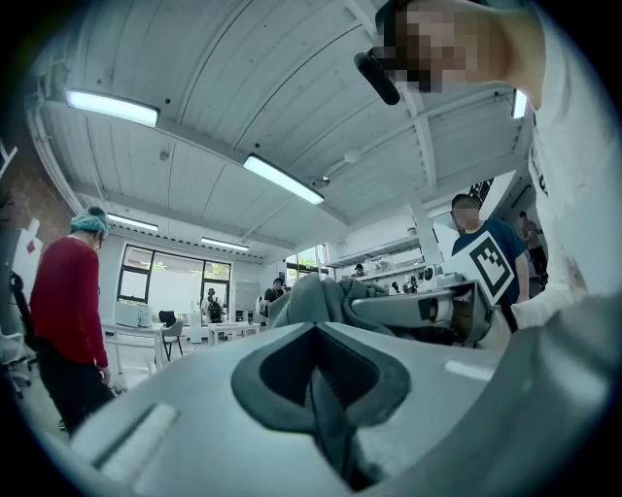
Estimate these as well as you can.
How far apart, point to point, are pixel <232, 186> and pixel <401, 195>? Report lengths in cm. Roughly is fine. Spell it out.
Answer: Three hundred eleven centimetres.
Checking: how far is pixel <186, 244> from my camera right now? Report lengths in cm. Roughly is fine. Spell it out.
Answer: Three hundred seventy-nine centimetres.
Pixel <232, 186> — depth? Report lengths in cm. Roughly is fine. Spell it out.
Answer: Two hundred eleven centimetres.
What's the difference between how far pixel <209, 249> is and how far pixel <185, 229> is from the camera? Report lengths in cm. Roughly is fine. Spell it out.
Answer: One hundred nineteen centimetres.
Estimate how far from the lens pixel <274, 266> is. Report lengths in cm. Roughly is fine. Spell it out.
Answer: Five hundred sixty-one centimetres.
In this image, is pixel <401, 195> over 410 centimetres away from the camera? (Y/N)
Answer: N.
